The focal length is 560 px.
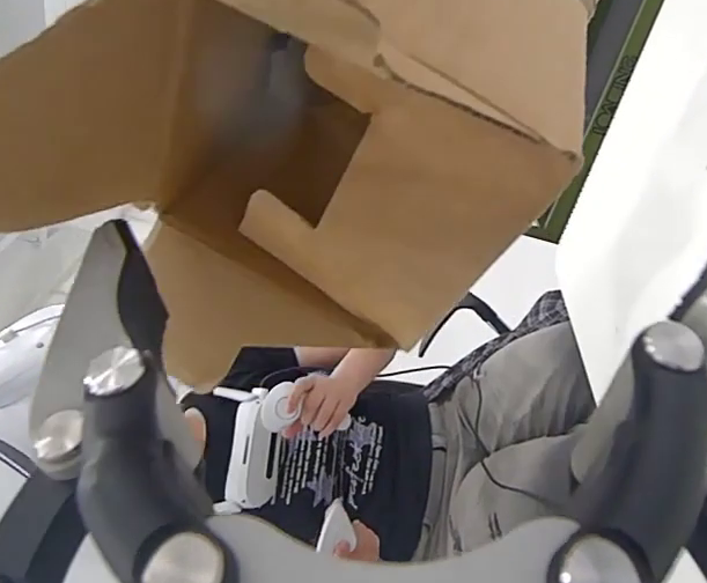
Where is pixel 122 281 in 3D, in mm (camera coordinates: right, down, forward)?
(-43, -2, 107)

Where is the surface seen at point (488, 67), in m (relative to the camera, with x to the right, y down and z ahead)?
(0.027, -0.047, 0.108)

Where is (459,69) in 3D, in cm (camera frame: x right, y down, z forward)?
(2.0, -4.4, 10.4)

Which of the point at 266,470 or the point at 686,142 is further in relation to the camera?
the point at 266,470

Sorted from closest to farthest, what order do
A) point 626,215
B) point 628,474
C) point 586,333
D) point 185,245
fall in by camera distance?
point 628,474 → point 185,245 → point 626,215 → point 586,333

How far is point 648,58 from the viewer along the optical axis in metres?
0.51

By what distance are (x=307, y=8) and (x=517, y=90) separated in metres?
0.05

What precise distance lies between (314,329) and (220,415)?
2.739ft

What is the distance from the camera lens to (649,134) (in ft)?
1.61

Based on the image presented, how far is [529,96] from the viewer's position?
11.0cm

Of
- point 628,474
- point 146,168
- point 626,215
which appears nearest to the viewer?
point 628,474

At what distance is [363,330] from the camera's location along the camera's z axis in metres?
0.15

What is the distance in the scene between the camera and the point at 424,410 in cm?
99.0

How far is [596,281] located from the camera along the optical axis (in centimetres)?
56.7

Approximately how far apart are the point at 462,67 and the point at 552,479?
0.74 m

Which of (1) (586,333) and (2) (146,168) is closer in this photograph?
(2) (146,168)

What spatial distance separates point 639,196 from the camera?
496 mm

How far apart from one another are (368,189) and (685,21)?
497 mm

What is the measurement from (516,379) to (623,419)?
842mm

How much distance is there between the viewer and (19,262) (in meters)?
5.01

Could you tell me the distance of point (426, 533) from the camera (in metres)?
0.92

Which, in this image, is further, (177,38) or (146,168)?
(146,168)

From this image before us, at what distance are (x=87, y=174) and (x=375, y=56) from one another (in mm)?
68
